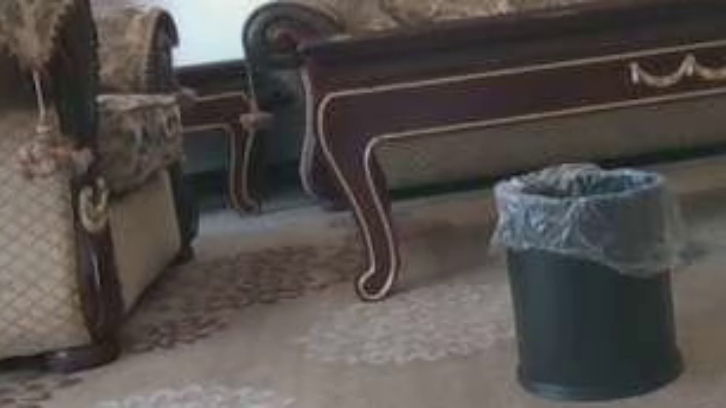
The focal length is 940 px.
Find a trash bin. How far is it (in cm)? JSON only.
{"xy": [589, 233], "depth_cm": 114.0}
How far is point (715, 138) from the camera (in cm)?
300.2
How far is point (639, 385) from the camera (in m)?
1.202
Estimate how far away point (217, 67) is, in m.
2.899
